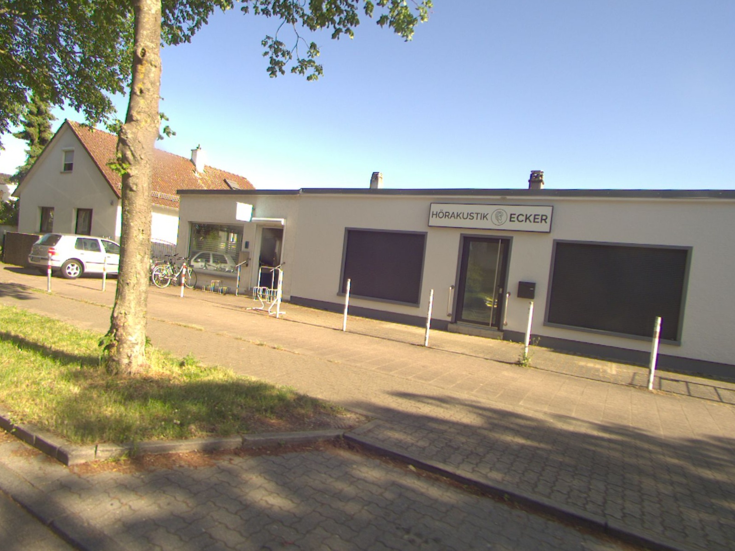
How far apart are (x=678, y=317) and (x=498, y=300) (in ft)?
13.6

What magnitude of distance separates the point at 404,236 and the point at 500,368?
5.63m

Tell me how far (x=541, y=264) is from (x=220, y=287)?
10.6 meters

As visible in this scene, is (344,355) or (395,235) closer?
(344,355)

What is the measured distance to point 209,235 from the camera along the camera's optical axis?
701 inches

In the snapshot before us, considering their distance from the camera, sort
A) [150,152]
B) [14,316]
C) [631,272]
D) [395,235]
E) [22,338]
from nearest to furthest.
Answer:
[150,152]
[22,338]
[14,316]
[631,272]
[395,235]

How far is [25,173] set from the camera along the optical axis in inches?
1039

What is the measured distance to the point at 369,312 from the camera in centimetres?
1288

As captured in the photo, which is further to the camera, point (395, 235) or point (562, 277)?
point (395, 235)

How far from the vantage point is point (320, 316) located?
12273 millimetres

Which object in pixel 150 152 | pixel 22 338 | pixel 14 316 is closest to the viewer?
pixel 150 152

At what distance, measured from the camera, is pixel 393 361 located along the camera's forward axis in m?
7.34

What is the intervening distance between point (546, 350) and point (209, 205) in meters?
12.1

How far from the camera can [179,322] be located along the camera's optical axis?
8.92 metres

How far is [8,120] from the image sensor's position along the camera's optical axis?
15587 millimetres

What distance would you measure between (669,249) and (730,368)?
8.11 feet

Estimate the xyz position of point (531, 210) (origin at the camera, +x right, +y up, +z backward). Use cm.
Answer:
(383, 146, -1074)

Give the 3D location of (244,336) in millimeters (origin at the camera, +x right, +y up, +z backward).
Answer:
(-2240, -1070, -8173)

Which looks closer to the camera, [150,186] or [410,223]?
[150,186]

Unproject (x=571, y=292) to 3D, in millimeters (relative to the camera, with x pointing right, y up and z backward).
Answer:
(4621, -381, -10425)

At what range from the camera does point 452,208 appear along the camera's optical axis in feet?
38.3

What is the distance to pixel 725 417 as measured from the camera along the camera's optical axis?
6040 mm

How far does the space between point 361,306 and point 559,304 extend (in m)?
5.20
